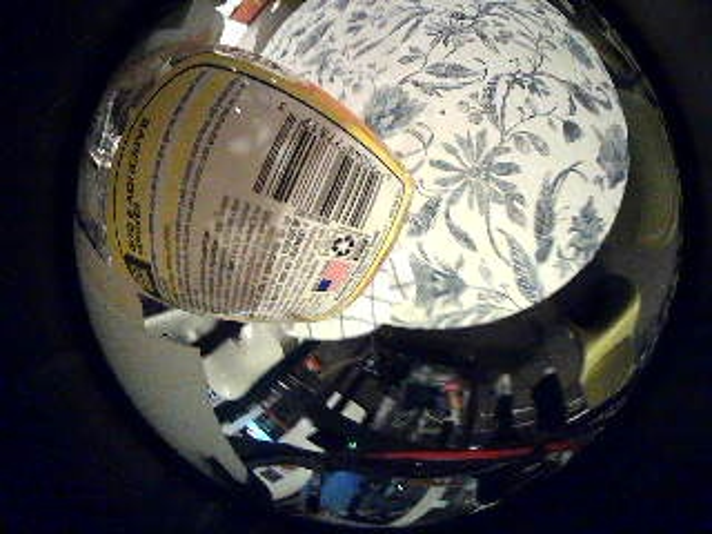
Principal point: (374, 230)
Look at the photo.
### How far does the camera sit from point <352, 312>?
9.4in

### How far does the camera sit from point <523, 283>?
6.4in

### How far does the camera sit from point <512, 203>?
6.3in

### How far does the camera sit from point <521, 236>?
6.3in

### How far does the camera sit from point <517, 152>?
5.8in

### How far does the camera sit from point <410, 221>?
8.4in

